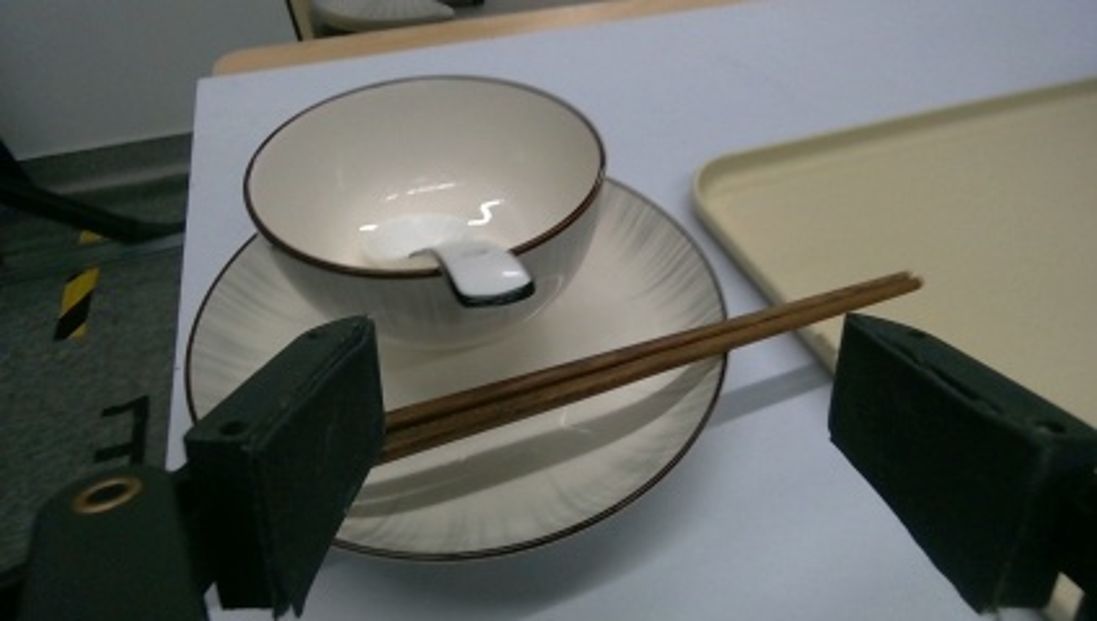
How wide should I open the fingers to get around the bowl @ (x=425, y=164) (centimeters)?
Looks like 10.2 centimeters.
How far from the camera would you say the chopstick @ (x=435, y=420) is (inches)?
Depth: 5.2 inches.
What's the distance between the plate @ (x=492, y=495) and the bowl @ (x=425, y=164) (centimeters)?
My estimate is 13.2 centimeters.
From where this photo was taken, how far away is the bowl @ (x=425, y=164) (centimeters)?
Maybe 22.7 centimeters.
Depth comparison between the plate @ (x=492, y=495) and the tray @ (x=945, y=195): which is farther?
Looks like the tray.
